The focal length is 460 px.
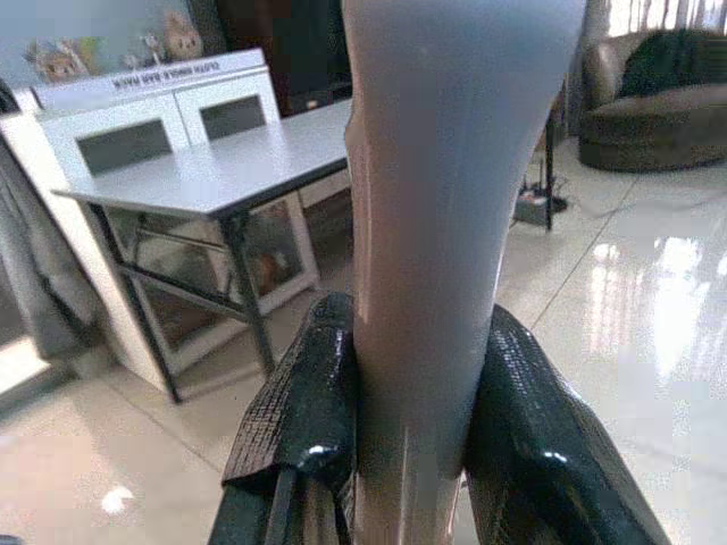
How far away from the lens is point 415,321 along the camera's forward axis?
61mm

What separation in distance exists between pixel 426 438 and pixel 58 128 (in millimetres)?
1204

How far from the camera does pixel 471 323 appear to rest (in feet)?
0.207

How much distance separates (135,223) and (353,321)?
108.8 cm

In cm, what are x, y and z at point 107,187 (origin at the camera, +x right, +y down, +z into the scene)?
(-51.9, -16.9, 92.2)

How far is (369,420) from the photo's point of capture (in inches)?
2.91

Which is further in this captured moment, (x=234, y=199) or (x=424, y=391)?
(x=234, y=199)

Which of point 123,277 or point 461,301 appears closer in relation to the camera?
point 461,301

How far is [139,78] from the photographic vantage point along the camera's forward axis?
1106 millimetres

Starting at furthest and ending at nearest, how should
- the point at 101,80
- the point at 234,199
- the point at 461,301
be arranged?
the point at 101,80 → the point at 234,199 → the point at 461,301

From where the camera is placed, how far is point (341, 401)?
6.2 centimetres

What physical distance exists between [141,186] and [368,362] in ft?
3.028

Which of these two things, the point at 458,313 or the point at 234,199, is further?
the point at 234,199

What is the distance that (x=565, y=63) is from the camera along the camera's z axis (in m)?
0.066

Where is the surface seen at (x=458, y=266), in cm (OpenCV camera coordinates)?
(1.1, -0.1, 5.9)

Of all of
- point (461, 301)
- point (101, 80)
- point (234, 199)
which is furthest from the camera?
point (101, 80)

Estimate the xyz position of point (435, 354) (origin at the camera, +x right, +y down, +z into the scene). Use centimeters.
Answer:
(0.9, 1.1, 6.3)

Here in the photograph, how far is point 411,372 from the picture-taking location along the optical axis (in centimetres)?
6.6

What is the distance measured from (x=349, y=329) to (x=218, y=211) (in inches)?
26.08

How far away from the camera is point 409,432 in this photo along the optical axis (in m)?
0.070

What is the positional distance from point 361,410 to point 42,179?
134.0 cm

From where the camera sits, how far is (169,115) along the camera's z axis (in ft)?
3.848

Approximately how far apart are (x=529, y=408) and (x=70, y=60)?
58.51 inches
